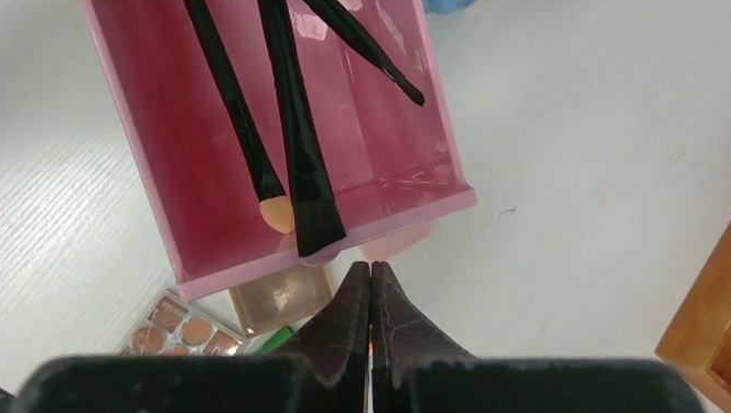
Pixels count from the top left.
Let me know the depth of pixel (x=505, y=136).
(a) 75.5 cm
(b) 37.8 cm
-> b
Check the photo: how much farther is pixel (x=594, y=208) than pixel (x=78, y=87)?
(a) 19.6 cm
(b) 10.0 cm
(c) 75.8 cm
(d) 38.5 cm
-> b
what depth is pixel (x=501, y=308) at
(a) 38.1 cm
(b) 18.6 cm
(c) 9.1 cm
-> a
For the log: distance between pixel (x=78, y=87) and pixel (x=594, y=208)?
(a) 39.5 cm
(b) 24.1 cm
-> a
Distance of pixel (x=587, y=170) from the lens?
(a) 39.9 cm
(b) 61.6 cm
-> a
